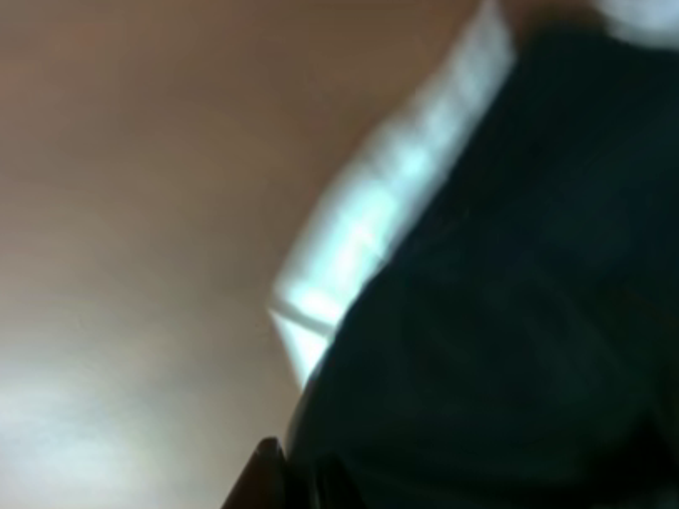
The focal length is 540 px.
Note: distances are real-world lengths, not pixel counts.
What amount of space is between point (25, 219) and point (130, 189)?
3.21 inches

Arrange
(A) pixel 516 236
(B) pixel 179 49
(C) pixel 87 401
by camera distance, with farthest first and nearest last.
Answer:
1. (B) pixel 179 49
2. (C) pixel 87 401
3. (A) pixel 516 236

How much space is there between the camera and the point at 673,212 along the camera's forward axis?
0.290m

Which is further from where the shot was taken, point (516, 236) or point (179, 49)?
point (179, 49)

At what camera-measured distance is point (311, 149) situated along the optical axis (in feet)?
1.106

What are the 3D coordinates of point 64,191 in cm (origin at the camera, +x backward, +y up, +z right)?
(-35.9, 4.4, -18.9)

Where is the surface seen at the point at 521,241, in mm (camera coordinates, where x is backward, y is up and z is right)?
(-305, 7, 100)

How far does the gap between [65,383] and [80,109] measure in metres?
0.187

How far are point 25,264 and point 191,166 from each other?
0.440ft

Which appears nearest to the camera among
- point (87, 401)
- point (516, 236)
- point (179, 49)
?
point (516, 236)

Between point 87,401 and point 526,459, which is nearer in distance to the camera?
point 526,459

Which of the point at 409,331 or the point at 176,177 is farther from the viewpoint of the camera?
the point at 176,177

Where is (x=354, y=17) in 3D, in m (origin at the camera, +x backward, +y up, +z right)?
(-0.346, 0.150, 0.009)

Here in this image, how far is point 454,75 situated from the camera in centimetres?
33.0

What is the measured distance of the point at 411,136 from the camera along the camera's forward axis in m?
0.328

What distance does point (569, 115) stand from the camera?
0.310 metres

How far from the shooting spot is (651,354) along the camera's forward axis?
0.940 feet

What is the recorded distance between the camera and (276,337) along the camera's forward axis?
0.321 m

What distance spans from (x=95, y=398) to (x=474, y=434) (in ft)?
0.764

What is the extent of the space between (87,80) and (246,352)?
0.731 feet

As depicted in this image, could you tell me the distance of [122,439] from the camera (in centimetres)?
32.5

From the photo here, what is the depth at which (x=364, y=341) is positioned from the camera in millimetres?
313

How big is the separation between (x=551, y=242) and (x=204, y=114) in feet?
0.742
